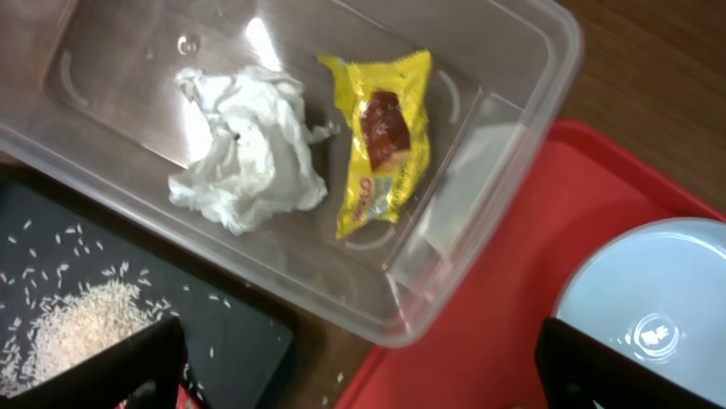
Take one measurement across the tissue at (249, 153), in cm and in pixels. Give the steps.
Actual size ≈ 9.7 cm
Opposite edges: (246, 231), (253, 65)
Size in the image = √((253 − 246)² + (231 − 65)²) = 166 px
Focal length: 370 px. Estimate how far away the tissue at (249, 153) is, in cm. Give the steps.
Depth = focal length × actual size / size in the image = 370 × 9.7 / 166 = 21.6 cm
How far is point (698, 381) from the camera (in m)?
0.29
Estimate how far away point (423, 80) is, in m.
0.22
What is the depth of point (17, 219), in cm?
27.4
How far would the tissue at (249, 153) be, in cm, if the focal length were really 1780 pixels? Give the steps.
Depth = focal length × actual size / size in the image = 1780 × 9.7 / 166 = 104.0 cm
